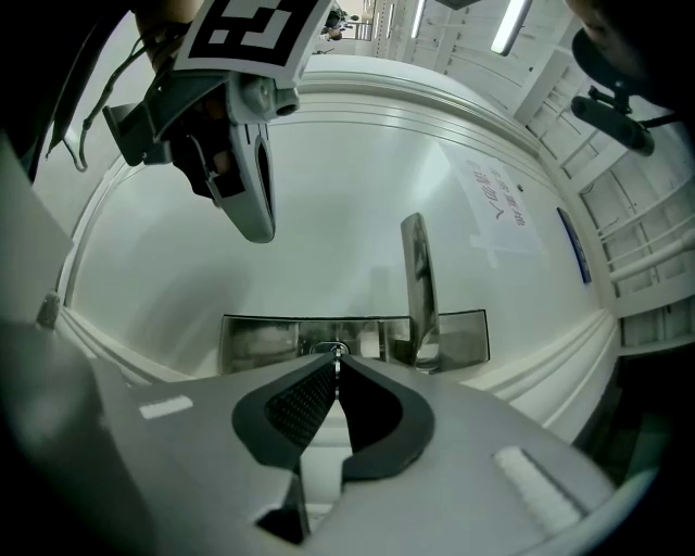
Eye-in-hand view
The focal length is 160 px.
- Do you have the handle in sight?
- Yes.
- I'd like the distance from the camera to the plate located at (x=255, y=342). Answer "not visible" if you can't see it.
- Roughly 6.2 in.
